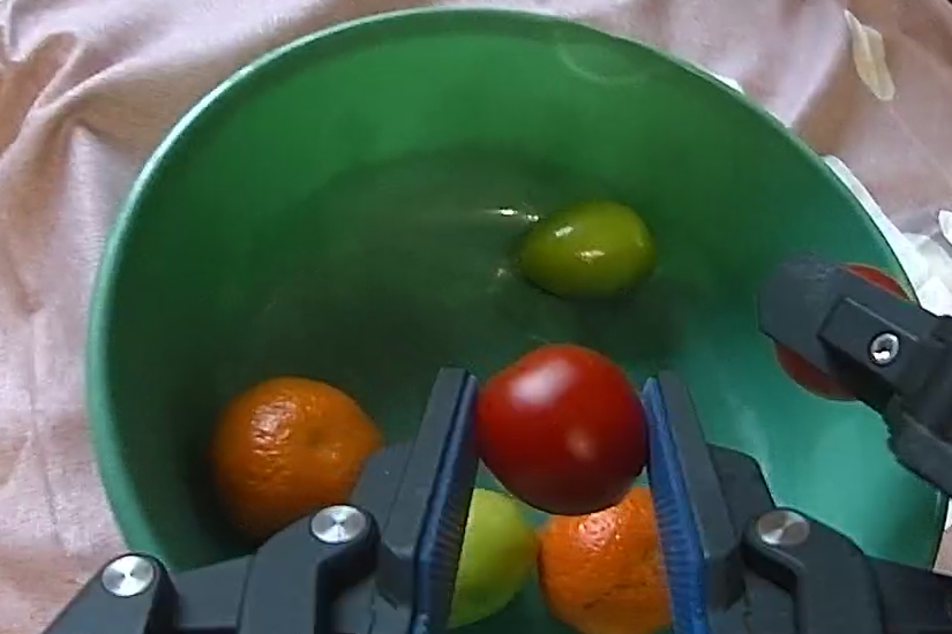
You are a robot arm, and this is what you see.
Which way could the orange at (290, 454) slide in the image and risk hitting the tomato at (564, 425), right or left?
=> Right
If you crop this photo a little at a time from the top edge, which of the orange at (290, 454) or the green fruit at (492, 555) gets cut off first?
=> The orange
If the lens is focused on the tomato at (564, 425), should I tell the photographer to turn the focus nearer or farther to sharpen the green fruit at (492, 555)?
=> Farther
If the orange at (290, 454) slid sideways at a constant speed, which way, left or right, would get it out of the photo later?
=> Right
